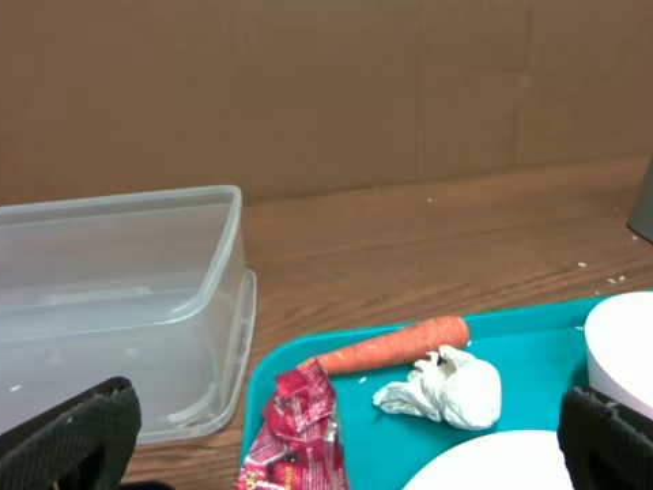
> What is the distance between the camera and the surface at [57, 456]?
Roughly 0.073 meters.
> Find the real distance, not the image one, between the surface at [259, 44] and the surface at [524, 271].
Roughly 0.396 meters.
> please estimate depth for the surface at [11, 389]
Roughly 0.262 meters.
